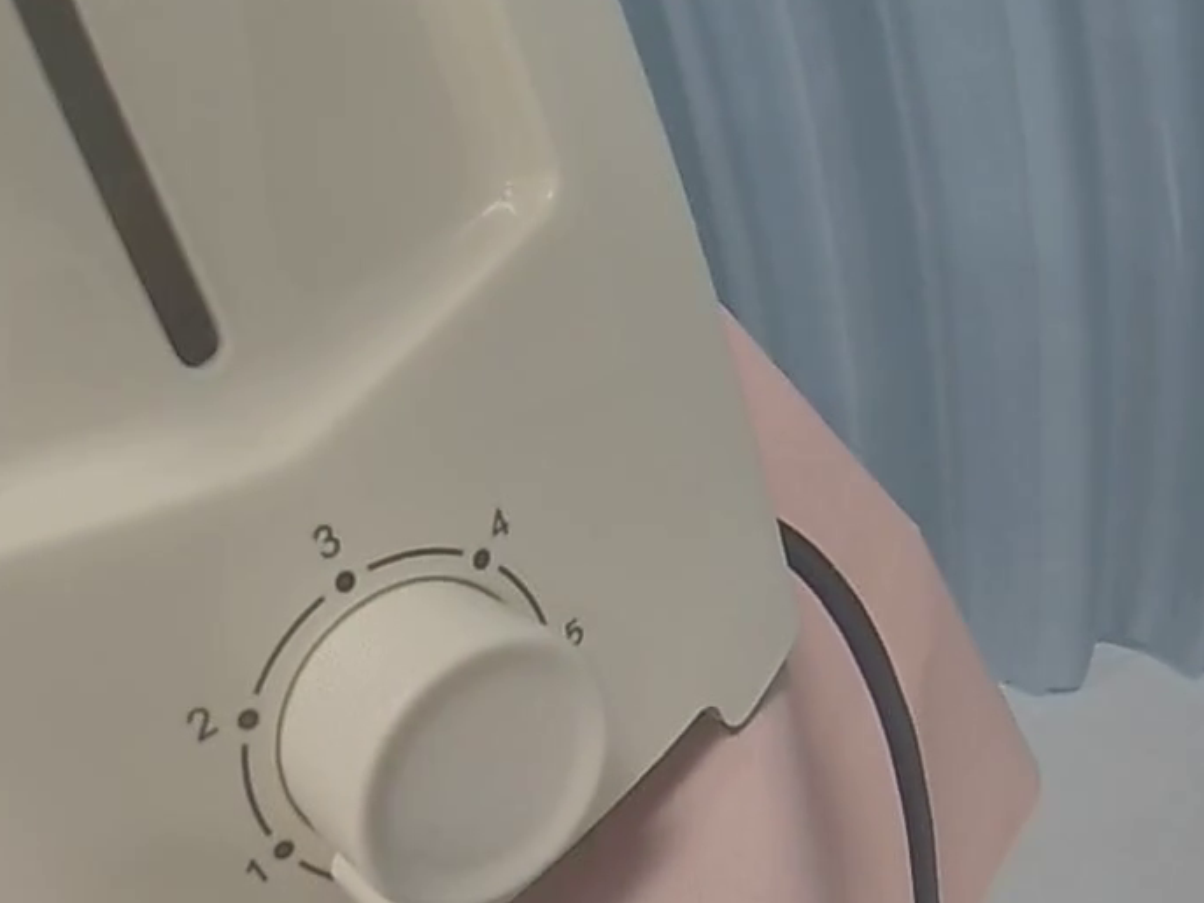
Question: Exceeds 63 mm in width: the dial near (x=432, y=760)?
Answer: No.

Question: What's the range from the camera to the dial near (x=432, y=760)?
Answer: About 0.075 m.

